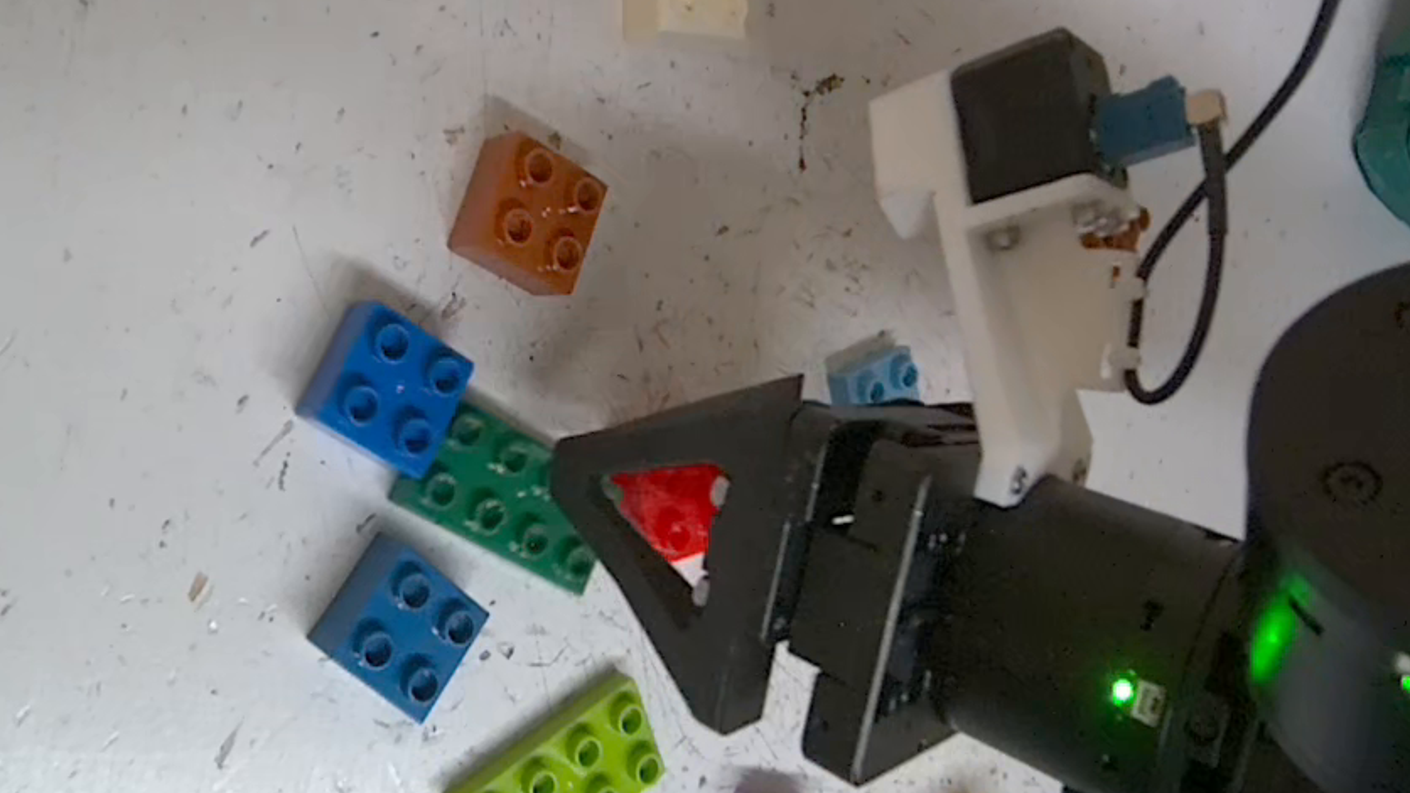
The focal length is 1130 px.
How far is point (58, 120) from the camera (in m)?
0.26
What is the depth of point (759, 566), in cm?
23.3
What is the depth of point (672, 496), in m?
0.29
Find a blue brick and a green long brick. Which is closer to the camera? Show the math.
Blue brick: pixel (388, 387), depth ~ 28.3 cm
Green long brick: pixel (579, 766), depth ~ 32.0 cm
Compare the depths: 28.3 < 32.0
Answer: blue brick
